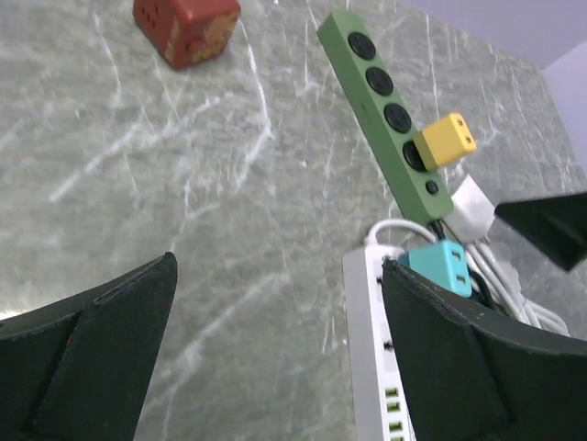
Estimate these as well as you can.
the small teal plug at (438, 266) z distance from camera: 26 centimetres
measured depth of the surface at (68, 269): 21 centimetres
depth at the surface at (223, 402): 23 centimetres
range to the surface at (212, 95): 31 centimetres
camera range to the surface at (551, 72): 72 centimetres
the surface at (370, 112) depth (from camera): 37 centimetres
